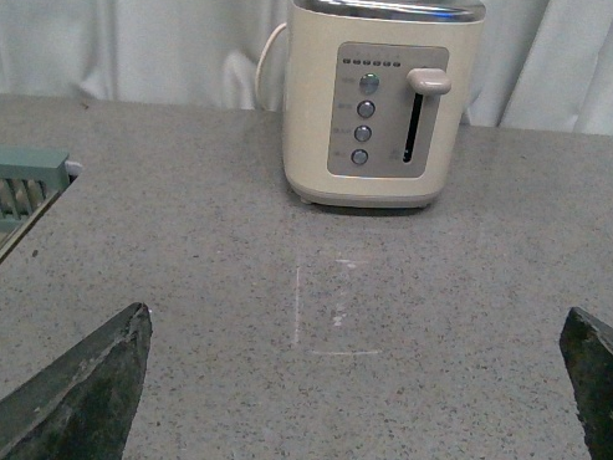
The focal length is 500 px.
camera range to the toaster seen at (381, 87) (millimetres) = 385
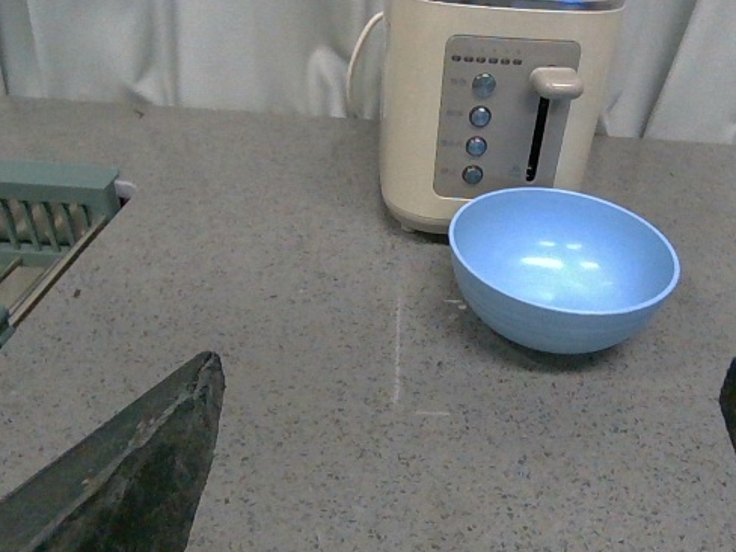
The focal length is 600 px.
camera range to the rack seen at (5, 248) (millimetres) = 567
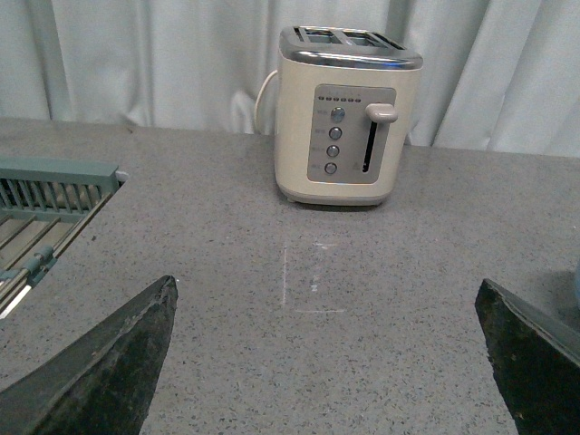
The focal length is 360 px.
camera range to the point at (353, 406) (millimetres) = 248
